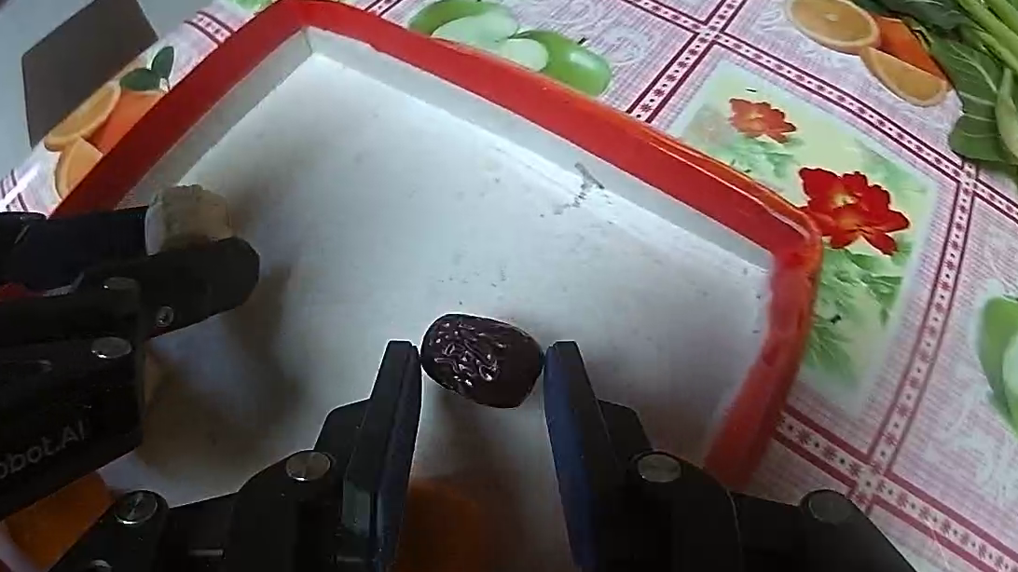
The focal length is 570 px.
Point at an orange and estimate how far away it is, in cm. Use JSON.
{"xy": [839, 25], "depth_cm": 20.3}
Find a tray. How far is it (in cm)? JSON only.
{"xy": [404, 181], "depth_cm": 17.9}
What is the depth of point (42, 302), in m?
0.082
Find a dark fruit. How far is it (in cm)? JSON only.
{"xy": [487, 361], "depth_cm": 11.4}
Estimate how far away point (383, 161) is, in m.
0.184
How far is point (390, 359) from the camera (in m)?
0.112
